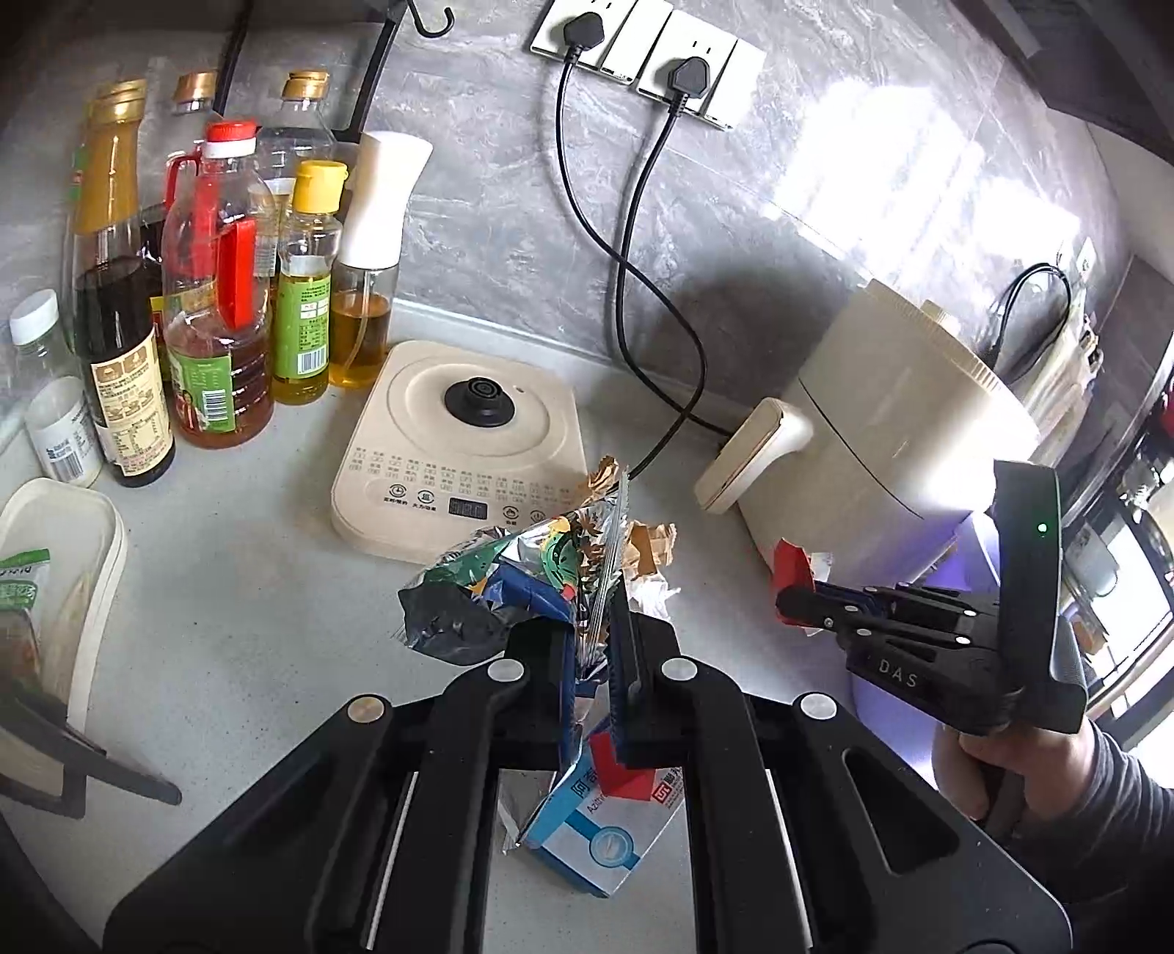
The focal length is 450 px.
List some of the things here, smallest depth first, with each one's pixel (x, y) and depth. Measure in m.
1. blue white box: [594, 839], 0.154 m
2. yellow-capped oil bottle: [309, 241], 0.230 m
3. beige electric kettle base: [414, 481], 0.265 m
4. beige air fryer: [891, 434], 0.270 m

